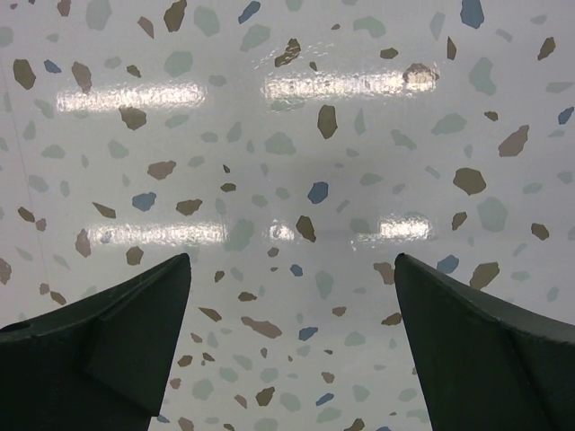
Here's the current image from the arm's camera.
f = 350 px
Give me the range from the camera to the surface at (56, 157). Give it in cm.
24.3 cm

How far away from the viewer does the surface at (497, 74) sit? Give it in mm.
208 mm

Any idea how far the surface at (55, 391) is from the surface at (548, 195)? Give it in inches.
10.3 in

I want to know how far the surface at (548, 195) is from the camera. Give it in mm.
221 mm

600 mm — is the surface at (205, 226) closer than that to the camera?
yes

